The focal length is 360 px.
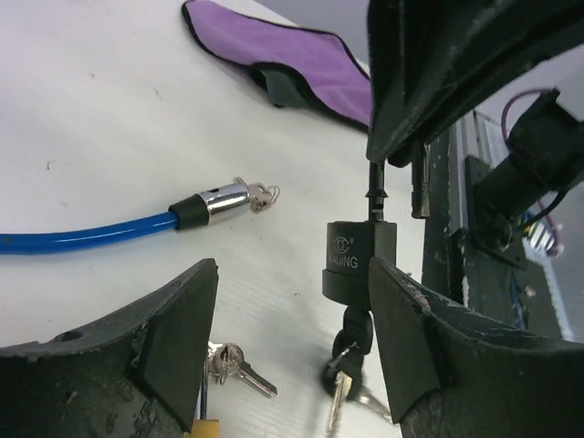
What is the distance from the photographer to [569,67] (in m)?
0.601

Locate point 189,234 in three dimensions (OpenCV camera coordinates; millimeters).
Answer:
(-80, 12, 262)

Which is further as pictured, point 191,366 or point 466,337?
point 191,366

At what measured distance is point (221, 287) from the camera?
245mm

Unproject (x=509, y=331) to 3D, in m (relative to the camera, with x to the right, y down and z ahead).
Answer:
(0.045, 0.024, 0.075)

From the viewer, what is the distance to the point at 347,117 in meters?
0.443

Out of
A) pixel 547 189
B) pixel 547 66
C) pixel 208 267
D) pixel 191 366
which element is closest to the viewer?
pixel 191 366

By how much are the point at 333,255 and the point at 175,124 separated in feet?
0.705

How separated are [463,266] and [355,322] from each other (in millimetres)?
211

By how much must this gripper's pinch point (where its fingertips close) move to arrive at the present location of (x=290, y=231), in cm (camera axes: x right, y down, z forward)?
(-0.4, -0.8, 15.5)

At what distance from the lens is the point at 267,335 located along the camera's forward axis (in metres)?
0.236

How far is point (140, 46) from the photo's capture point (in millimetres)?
393

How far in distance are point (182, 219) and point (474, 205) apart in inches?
13.70

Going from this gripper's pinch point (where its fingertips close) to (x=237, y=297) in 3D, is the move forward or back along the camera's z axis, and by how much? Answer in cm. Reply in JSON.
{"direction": "forward", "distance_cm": 9.6}

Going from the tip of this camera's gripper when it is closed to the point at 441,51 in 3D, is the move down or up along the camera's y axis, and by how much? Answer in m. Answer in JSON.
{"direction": "up", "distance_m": 0.086}

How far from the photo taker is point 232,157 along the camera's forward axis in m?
0.334

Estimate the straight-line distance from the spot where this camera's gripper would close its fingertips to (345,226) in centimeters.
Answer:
6.2

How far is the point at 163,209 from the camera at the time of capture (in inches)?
10.56

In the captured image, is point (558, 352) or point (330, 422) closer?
point (558, 352)

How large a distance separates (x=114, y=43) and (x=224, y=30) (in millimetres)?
145

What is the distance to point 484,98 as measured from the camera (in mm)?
154

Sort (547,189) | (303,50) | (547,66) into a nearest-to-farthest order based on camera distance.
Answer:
1. (547,189)
2. (303,50)
3. (547,66)

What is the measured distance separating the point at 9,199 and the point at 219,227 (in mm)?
136

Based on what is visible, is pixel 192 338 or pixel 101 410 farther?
pixel 192 338

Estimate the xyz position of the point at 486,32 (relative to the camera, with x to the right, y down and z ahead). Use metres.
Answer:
(0.065, -0.064, 0.122)

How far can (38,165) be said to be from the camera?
0.251 meters

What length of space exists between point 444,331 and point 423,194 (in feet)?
0.330
